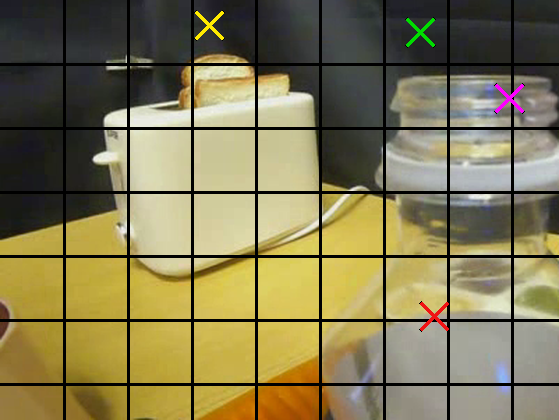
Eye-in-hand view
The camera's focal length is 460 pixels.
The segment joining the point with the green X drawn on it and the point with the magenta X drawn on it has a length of 56.0 cm.
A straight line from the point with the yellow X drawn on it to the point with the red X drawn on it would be 98.5 cm long.
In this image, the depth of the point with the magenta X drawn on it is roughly 6.9 cm.
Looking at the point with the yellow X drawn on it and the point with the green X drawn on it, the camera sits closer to the point with the green X drawn on it.
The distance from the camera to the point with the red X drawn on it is 8.1 cm.
